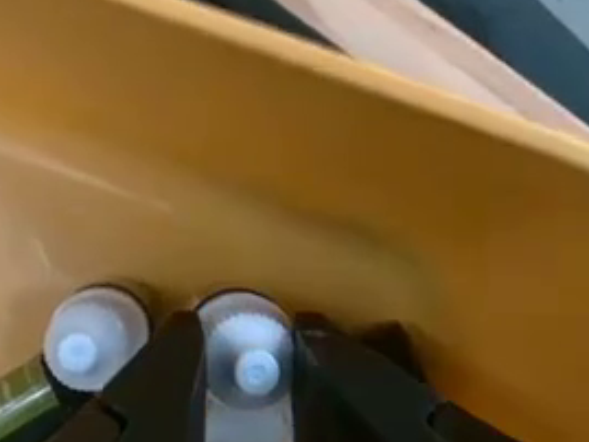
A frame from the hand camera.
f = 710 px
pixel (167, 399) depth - 7 centimetres
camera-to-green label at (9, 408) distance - 13 centimetres
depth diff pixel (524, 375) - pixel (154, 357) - 4 centimetres
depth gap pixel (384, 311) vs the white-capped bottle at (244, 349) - 4 centimetres
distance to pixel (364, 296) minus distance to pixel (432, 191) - 4 centimetres
